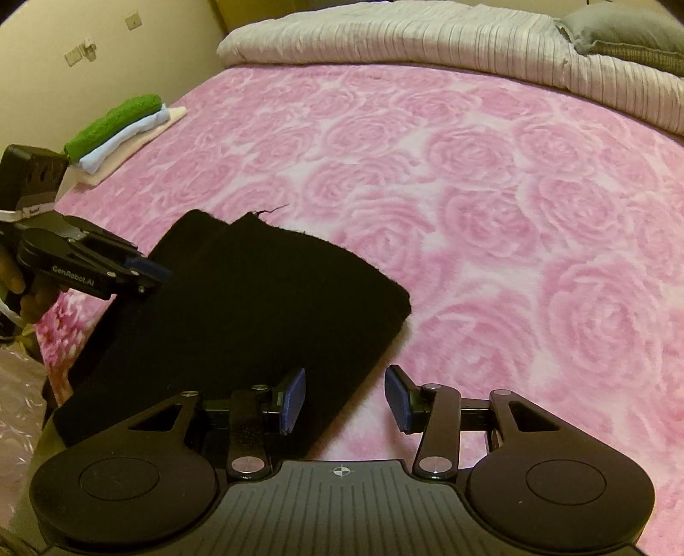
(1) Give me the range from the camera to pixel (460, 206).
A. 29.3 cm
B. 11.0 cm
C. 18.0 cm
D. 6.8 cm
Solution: A
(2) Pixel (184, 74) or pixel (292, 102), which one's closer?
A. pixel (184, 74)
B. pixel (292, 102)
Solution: B
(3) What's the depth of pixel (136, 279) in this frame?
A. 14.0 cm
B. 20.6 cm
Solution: B
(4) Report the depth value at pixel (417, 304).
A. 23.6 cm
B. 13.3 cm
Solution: A
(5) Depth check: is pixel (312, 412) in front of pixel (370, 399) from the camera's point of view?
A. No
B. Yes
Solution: B
